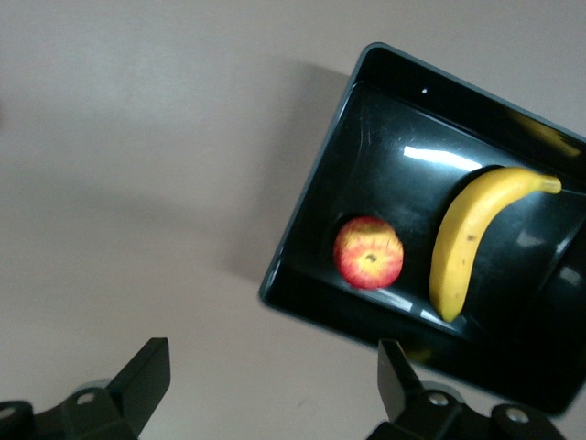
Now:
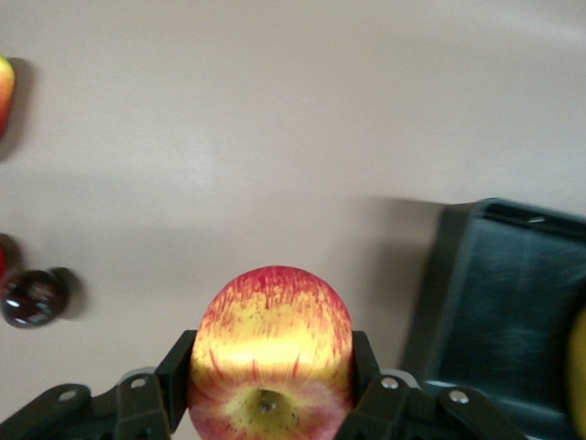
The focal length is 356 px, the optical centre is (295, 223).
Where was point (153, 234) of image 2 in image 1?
[70, 58]
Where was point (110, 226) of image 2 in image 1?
[23, 41]
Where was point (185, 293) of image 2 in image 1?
[97, 127]
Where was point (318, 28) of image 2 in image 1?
out of view
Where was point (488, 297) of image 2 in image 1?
[380, 175]
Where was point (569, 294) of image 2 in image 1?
[448, 184]
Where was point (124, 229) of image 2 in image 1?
[39, 47]
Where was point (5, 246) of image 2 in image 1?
out of view
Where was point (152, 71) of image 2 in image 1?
out of view
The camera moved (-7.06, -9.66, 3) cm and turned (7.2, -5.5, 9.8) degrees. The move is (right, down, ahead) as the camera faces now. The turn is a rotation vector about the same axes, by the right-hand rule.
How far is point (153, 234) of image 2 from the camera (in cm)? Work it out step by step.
Match in image 1: (70, 58)
Lens distortion: small
With the camera's turn undone = (70, 58) rotated by (-7.2, 5.5, -9.8) degrees = (105, 150)
Disparity in y = 150 - 234 = -84 px
Pixels from centre = 150 - 223 = -73 px
Depth = (focal length * move down - pixels from centre * move ahead) / disparity = (356 * (-9.66) - (-73) * 3) / (-84) = (-3438.96 - (-219)) / (-84) = -3219.96 / (-84) = 38.3 cm
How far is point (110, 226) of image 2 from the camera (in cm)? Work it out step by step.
Match in image 1: (23, 41)
Lens distortion: small
With the camera's turn undone = (23, 41) rotated by (-7.2, 5.5, -9.8) degrees = (64, 144)
Disparity in y = 144 - 226 = -82 px
Pixels from centre = 144 - 223 = -79 px
Depth = (focal length * move down - pixels from centre * move ahead) / disparity = (356 * (-9.66) - (-79) * 3) / (-82) = (-3438.96 - (-237)) / (-82) = -3201.96 / (-82) = 39.0 cm
